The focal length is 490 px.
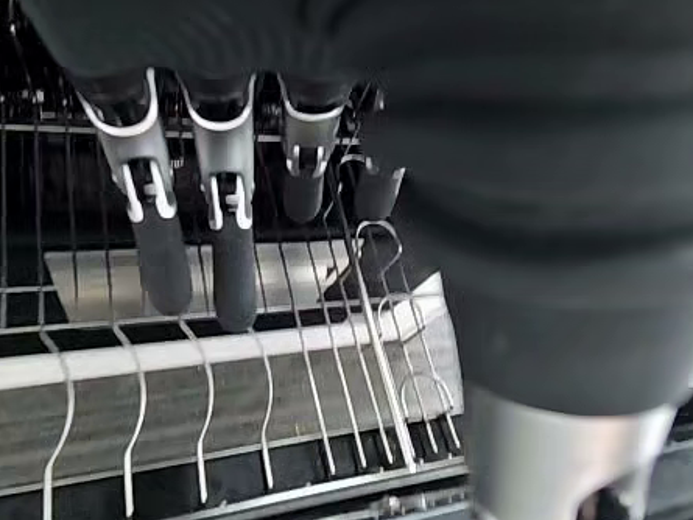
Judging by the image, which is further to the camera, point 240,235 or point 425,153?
point 240,235

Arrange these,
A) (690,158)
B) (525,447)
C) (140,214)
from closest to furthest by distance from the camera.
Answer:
(690,158), (525,447), (140,214)

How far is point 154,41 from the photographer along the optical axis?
0.246ft

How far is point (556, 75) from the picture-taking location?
0.197 ft

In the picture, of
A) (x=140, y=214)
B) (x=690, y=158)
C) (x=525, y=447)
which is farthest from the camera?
(x=140, y=214)

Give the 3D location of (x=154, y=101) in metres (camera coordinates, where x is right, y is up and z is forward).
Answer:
(-0.043, 0.035, 0.109)

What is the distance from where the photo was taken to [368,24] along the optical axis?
2.62 inches

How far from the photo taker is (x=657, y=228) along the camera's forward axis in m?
0.066

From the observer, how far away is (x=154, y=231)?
12.4cm

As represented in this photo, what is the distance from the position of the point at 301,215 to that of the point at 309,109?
3.8cm

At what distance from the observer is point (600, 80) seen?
5.9cm

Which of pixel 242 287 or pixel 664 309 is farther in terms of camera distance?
pixel 242 287

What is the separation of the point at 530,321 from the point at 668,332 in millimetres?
18

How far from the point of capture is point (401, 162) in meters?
0.072

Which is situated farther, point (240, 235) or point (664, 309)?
point (240, 235)

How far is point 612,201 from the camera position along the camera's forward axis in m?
0.065

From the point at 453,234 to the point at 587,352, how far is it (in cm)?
2.6

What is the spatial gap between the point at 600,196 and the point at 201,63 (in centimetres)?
6.1

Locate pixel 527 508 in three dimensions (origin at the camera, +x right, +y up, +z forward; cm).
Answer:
(3.2, -4.4, 8.5)

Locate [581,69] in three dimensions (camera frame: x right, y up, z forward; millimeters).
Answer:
(25, 21, 59)

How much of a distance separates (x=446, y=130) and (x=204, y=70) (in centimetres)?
4.1

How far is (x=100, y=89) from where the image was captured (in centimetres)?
9.1
